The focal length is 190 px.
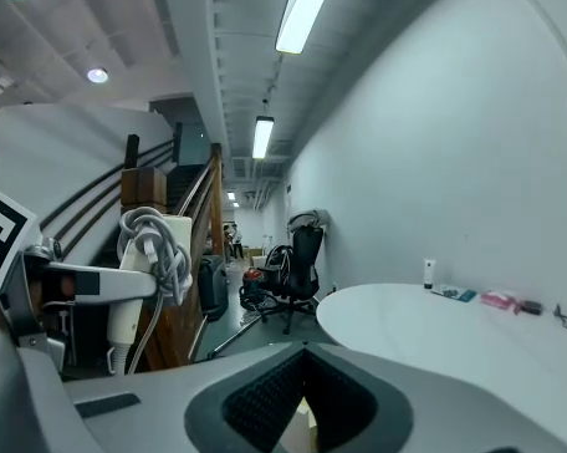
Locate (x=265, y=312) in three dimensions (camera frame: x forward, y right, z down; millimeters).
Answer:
(1954, -214, 948)

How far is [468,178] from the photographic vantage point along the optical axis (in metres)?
0.518

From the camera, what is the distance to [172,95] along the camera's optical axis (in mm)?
4083

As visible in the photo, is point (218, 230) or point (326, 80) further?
point (218, 230)

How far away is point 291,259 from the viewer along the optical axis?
172.8 centimetres

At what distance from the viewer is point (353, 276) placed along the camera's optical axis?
134.6cm

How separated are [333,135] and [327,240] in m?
1.012

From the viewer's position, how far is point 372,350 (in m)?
0.297

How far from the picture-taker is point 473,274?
0.484 metres

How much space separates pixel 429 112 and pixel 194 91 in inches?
74.32

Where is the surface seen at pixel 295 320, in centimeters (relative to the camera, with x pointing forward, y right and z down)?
(187.5, 11.4, 100.9)

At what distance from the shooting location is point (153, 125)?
3155 mm

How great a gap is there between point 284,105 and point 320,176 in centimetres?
100.0

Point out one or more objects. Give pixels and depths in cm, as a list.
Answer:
- dryer [148, 252]: 16.4 cm

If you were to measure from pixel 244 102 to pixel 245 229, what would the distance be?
3762mm

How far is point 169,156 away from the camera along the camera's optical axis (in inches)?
153.87

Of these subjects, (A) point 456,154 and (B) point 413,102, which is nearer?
(A) point 456,154

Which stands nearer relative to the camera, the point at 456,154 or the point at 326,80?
the point at 456,154
